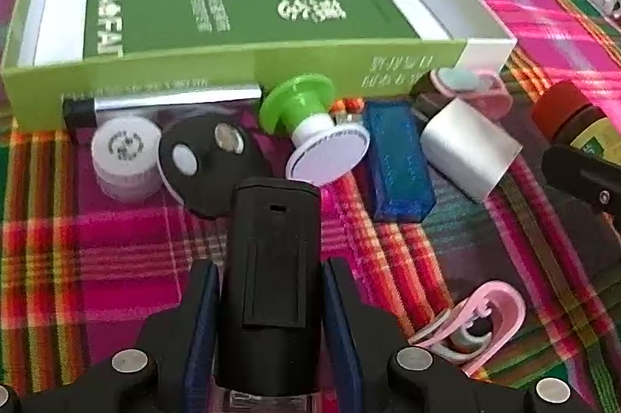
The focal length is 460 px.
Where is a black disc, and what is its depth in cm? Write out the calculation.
Position in the image: (221, 169)
Edge pixels: (172, 193), (245, 129)
Size in the image = √((245 − 172)² + (193 − 129)²) = 97 px
Physical size ≈ 3.4 cm
Depth = focal length × physical size ÷ size in the image = 460 × 3.4 ÷ 97 = 16.1 cm
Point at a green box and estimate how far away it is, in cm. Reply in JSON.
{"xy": [388, 13], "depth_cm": 26.5}
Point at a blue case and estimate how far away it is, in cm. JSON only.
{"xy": [401, 186], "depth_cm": 16.8}
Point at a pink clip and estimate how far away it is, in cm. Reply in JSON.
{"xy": [492, 297], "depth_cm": 14.2}
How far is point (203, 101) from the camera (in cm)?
17.5
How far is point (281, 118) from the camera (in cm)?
17.5
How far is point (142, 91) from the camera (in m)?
0.171
